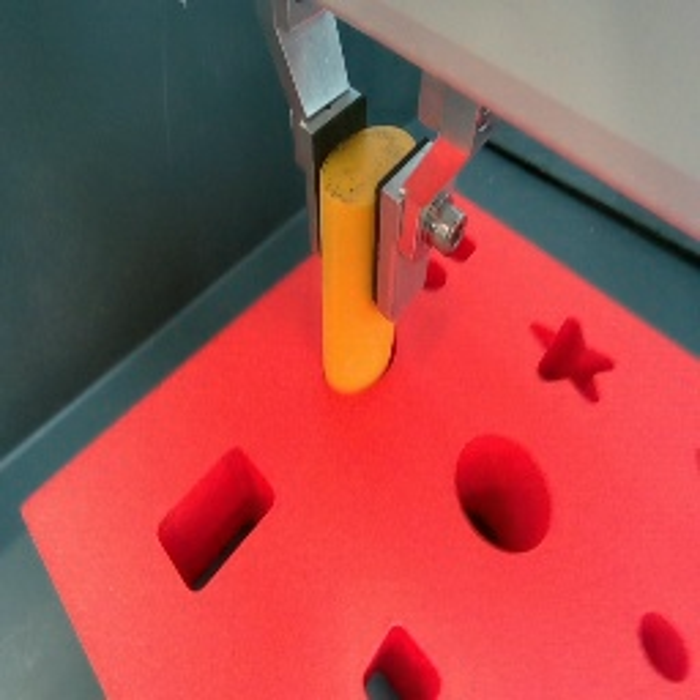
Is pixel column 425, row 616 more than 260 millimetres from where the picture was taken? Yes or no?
no
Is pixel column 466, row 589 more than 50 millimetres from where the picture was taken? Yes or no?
yes
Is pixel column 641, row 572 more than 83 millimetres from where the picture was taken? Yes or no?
yes
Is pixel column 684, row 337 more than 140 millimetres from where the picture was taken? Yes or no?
yes
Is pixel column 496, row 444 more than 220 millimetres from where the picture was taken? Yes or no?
no
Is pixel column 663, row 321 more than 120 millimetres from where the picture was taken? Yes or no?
yes
